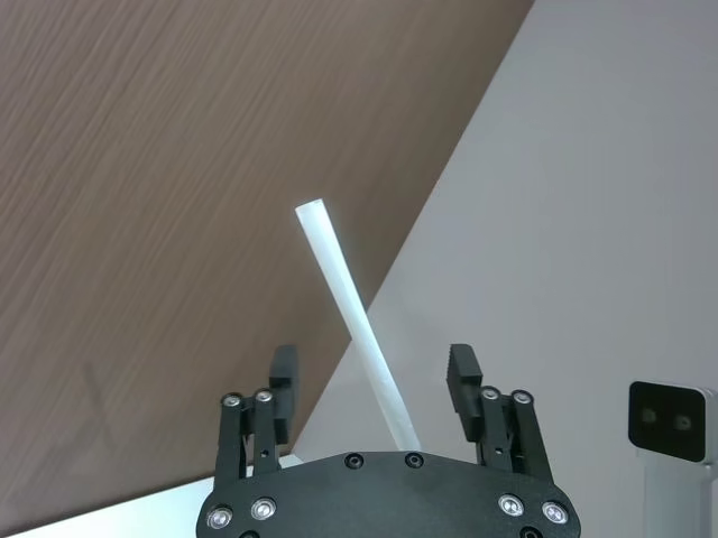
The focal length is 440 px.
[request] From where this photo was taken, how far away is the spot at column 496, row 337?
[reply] 68.0cm
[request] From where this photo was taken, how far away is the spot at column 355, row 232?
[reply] 60.9cm
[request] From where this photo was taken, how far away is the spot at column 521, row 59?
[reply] 73.3cm
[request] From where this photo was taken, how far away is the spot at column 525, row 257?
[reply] 67.9cm
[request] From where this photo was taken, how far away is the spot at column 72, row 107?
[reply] 26.4cm
